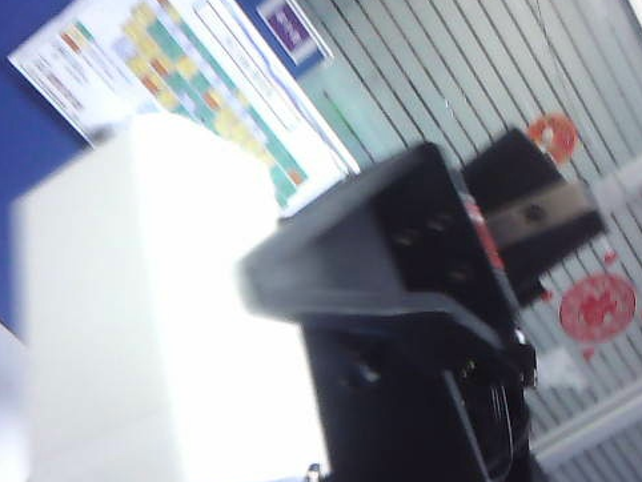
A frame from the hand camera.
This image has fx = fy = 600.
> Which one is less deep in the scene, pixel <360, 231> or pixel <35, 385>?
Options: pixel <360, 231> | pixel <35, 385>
pixel <35, 385>
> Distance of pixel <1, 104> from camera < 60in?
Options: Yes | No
Yes
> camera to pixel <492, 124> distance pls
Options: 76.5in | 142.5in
76.5in
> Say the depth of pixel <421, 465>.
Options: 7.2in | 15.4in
7.2in
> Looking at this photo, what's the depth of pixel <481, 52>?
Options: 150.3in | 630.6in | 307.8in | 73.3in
73.3in
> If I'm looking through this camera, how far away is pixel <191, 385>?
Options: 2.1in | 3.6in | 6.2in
3.6in
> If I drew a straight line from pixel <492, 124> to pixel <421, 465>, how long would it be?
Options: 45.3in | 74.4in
74.4in
